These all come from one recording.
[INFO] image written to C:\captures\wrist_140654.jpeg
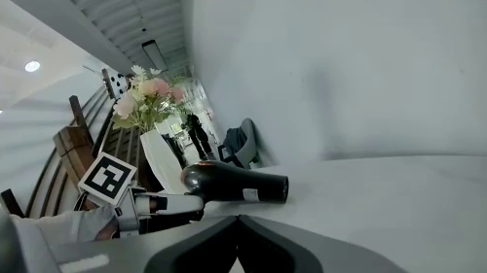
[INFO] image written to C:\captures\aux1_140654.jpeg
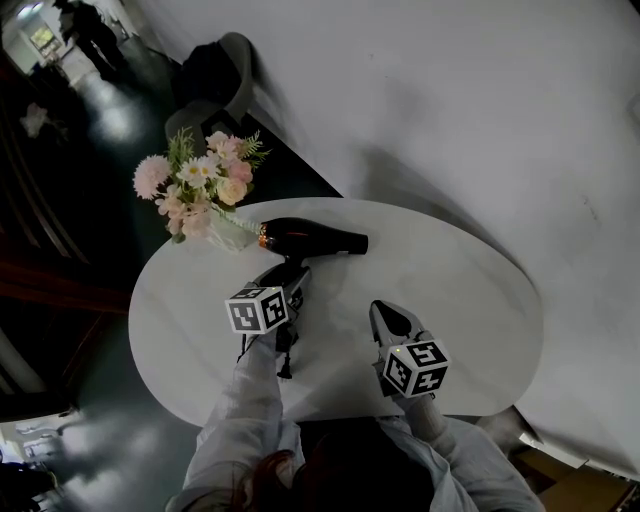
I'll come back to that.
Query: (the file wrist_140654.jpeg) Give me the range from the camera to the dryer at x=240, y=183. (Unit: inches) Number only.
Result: 9.8
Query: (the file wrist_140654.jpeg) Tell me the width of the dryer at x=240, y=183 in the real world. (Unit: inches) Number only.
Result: 2.4
